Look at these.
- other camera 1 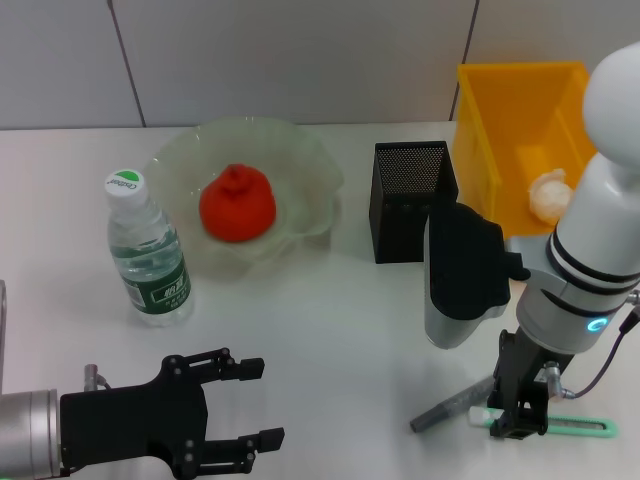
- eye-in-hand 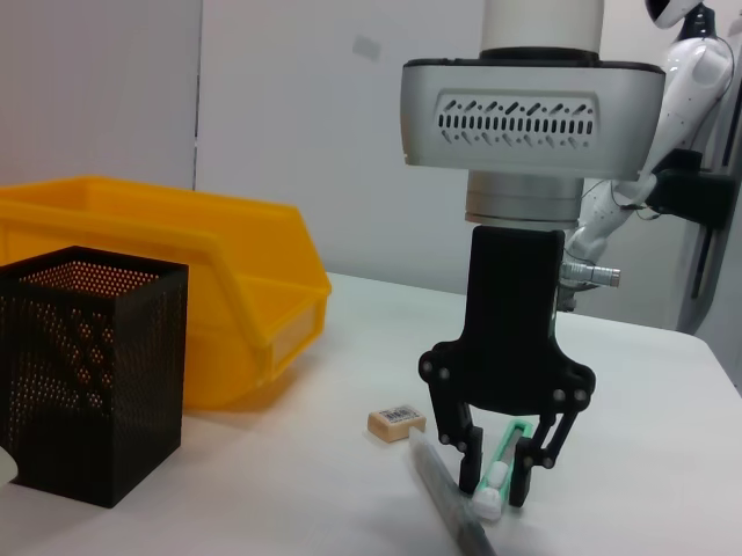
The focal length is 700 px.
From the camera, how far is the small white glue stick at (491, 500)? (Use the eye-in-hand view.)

about 14.7 inches

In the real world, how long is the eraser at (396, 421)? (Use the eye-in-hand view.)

about 1.5 inches

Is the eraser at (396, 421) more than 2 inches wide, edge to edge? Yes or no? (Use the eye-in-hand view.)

no

